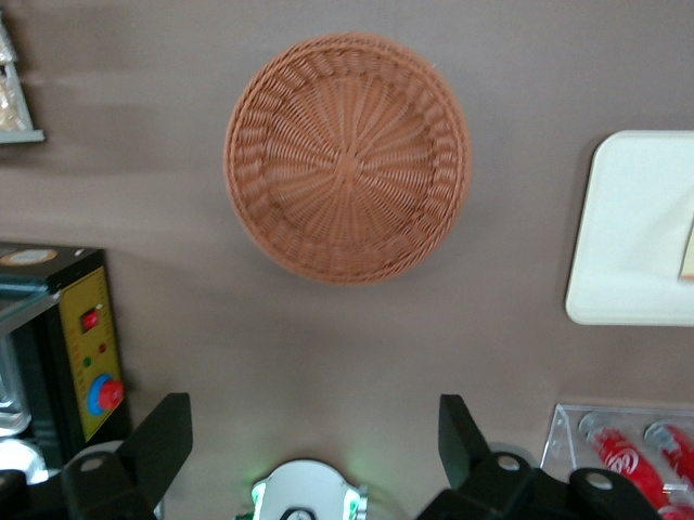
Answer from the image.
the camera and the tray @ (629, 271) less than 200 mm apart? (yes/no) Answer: No
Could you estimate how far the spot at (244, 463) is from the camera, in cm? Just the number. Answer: 72.9
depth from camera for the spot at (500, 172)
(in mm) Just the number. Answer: 546
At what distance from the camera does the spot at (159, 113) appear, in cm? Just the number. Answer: 53.7
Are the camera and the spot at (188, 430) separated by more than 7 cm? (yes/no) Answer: Yes
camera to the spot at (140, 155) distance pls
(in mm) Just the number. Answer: 556
